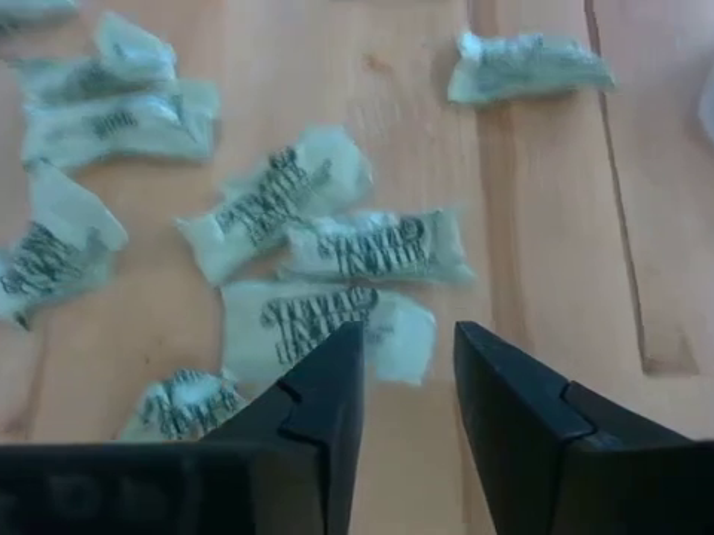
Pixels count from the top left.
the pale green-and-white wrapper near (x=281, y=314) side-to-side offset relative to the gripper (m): left by 0.036
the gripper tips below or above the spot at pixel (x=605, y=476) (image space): above
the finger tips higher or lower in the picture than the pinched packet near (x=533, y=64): lower
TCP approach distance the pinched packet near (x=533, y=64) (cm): 7.3
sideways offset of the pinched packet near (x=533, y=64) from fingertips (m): right by 0.041
